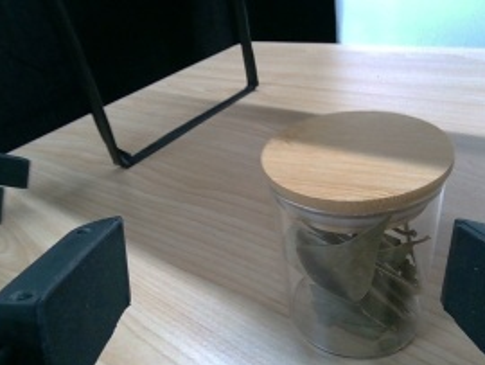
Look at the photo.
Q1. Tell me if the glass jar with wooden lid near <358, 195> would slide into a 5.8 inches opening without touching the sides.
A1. Yes.

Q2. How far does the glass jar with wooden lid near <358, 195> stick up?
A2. As it sits, the glass jar with wooden lid near <358, 195> is 3.3 inches tall.

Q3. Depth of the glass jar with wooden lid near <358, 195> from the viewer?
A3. The scene depth at the glass jar with wooden lid near <358, 195> is 4.7 inches.

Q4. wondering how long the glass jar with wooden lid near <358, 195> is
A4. Physically, the glass jar with wooden lid near <358, 195> is about 4.0 inches in length.

